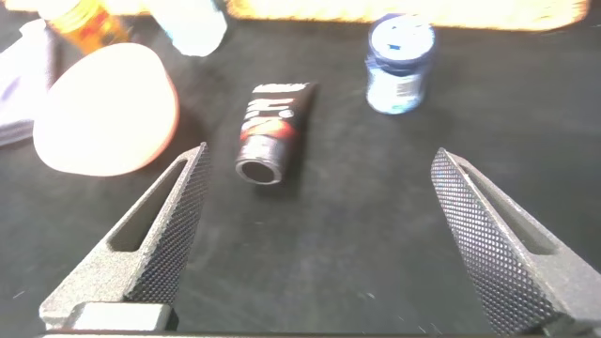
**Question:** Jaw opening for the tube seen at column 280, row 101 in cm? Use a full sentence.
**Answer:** The physical width of the tube seen at column 280, row 101 comes out to 5.8 centimetres.

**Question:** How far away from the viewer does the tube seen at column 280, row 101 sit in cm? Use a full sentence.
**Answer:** The range from the camera to the tube seen at column 280, row 101 is 32.6 centimetres.

